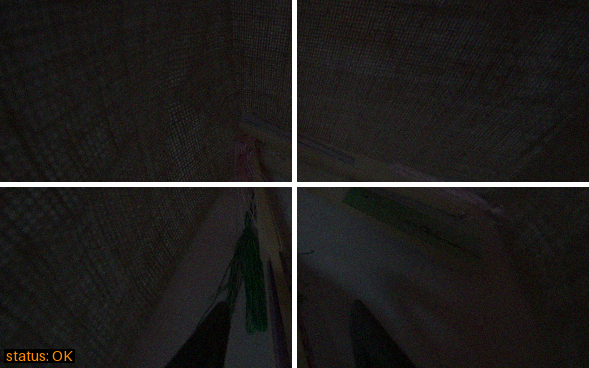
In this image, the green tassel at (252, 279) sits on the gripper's left.
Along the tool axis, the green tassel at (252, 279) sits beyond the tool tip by 5.0 cm.
